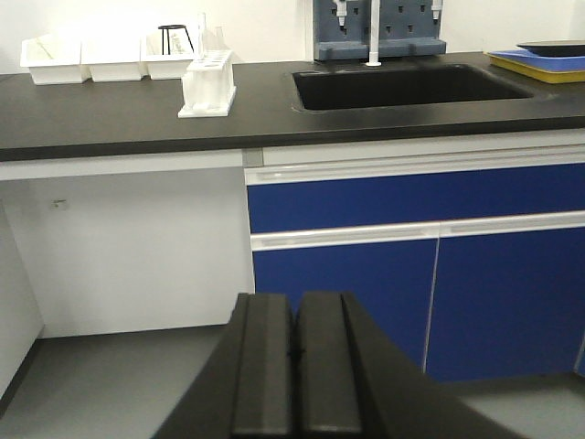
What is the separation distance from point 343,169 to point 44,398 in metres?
1.038

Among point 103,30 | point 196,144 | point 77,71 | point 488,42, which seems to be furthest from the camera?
point 488,42

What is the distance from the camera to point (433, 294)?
3.266 ft

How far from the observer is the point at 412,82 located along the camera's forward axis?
131.6 centimetres

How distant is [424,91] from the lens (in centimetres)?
132.9

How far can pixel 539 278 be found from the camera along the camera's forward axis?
100.0 cm

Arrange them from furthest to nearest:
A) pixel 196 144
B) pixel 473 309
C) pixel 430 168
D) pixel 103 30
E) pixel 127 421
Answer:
pixel 103 30 → pixel 127 421 → pixel 473 309 → pixel 430 168 → pixel 196 144

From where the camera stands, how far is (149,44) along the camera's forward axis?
1.301 meters

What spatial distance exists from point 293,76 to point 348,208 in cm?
54.8

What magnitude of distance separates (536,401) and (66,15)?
170.2cm

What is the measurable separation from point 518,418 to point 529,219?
52.7 cm

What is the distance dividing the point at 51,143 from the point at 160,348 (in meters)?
0.778

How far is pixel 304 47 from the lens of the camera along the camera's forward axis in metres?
1.462

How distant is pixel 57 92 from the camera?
116.1 cm

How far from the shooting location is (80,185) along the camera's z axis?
1198 mm

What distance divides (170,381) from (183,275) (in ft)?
0.951

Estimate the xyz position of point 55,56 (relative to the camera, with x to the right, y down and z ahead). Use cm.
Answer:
(-67.1, -42.4, 129.5)

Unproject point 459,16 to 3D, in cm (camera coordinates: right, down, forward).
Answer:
(53.5, -61.0, 146.9)

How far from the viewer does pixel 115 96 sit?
43.39 inches

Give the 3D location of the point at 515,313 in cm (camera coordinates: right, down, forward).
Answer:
(50.2, 24.3, 103.5)

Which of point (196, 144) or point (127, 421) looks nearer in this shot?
point (196, 144)

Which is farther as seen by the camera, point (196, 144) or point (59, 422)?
point (59, 422)

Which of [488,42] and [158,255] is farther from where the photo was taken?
[488,42]
